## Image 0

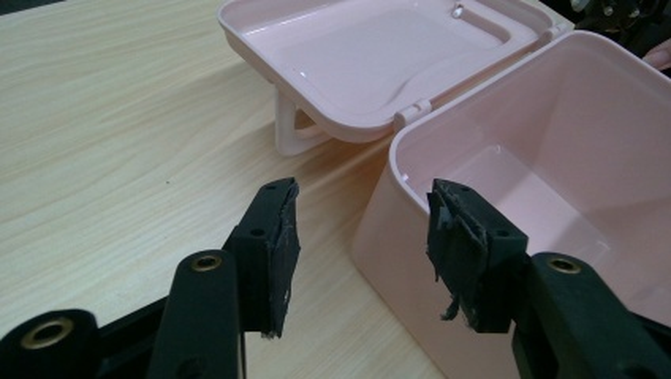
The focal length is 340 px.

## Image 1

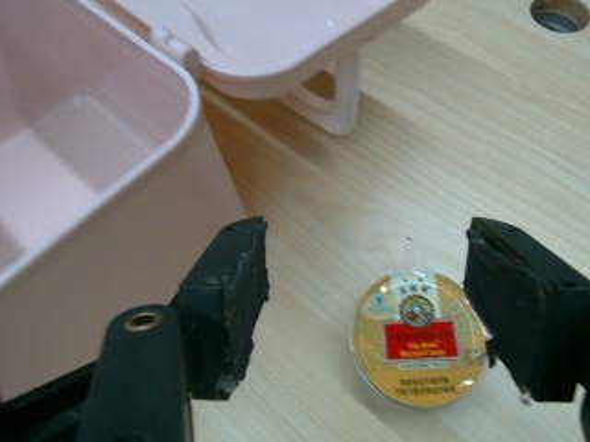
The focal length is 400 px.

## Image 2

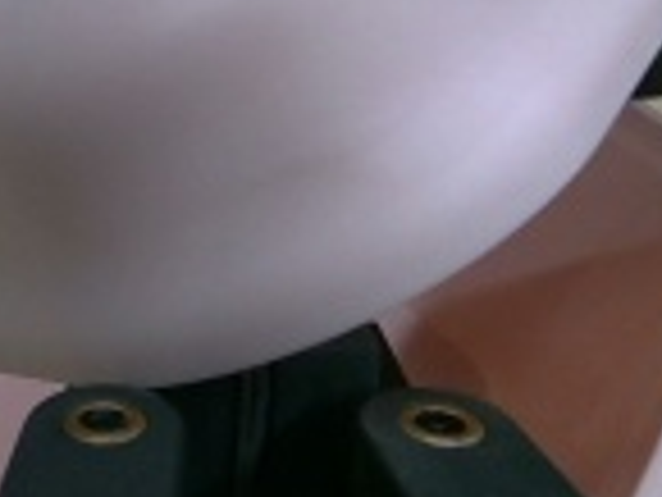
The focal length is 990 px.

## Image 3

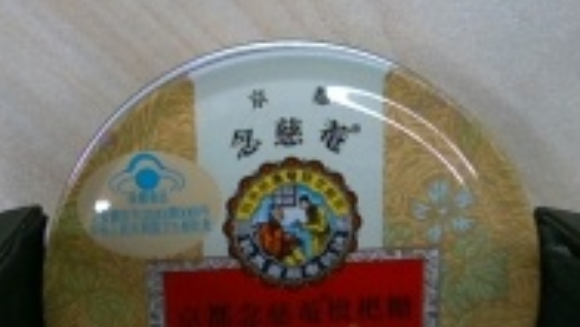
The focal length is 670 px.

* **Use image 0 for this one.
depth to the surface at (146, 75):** 13 in
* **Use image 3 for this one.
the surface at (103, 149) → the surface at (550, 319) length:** 2 in
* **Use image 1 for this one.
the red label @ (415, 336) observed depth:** 8 in
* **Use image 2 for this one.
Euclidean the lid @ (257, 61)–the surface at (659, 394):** 8 in
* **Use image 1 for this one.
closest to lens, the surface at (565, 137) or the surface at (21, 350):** the surface at (21, 350)
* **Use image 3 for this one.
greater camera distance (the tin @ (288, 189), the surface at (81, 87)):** the surface at (81, 87)
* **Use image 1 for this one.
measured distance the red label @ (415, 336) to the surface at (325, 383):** 2 in
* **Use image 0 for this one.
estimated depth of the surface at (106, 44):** 13 in
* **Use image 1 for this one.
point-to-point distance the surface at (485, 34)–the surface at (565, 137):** 4 in
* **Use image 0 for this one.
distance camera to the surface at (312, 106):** 8 in
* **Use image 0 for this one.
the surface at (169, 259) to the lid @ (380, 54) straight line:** 8 in
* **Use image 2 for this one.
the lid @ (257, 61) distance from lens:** 3 in
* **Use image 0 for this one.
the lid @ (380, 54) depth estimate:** 10 in
